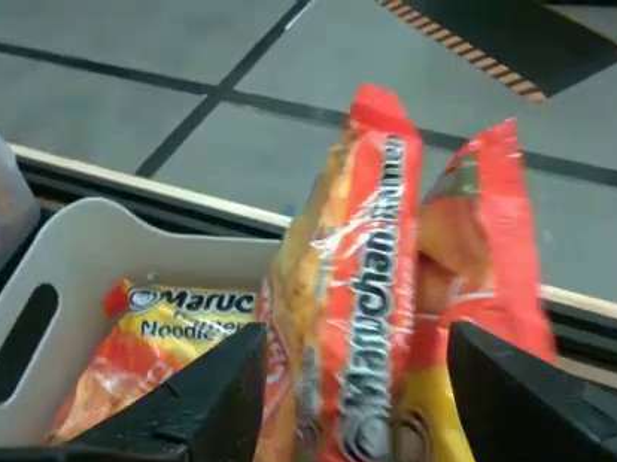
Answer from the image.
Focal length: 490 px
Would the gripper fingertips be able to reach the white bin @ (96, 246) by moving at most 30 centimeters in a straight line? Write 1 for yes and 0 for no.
1

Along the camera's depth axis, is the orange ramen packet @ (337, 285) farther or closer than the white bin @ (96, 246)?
closer

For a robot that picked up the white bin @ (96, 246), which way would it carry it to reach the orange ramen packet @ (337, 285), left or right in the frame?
right

